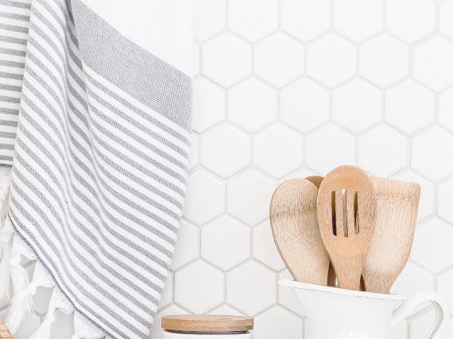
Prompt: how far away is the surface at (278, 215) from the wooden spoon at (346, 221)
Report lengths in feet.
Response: roughly 0.3 feet

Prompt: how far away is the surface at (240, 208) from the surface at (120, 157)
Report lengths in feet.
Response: roughly 0.6 feet

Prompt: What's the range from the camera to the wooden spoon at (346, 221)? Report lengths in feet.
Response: roughly 4.6 feet

